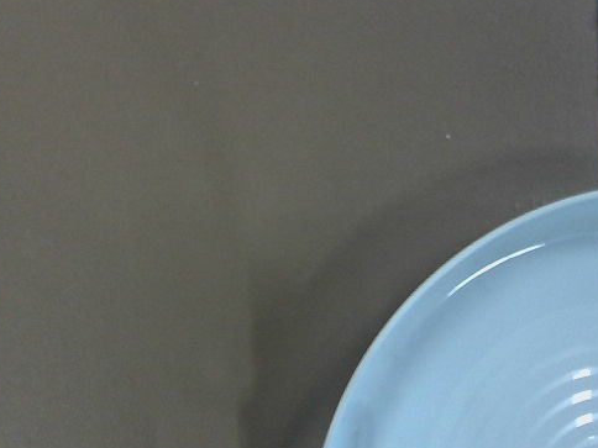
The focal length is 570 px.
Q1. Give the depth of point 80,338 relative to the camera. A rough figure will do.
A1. Roughly 16 centimetres from the viewpoint.

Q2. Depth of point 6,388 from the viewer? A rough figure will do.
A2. I'd estimate 16 centimetres.

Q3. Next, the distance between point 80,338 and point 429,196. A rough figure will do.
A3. I'd say 11 centimetres.

